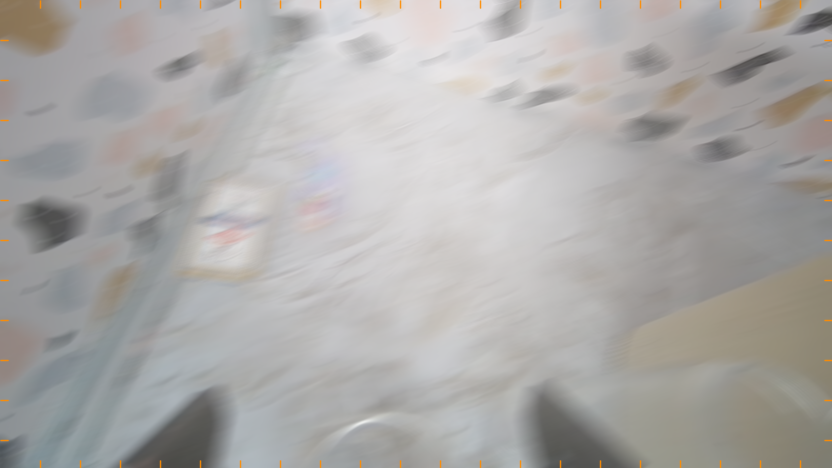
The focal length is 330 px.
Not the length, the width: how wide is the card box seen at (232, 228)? Maybe 5.9 centimetres.
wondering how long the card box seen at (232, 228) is Maybe 8.8 centimetres.
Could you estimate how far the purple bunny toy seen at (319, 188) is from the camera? The purple bunny toy seen at (319, 188) sits about 29.1 centimetres away.
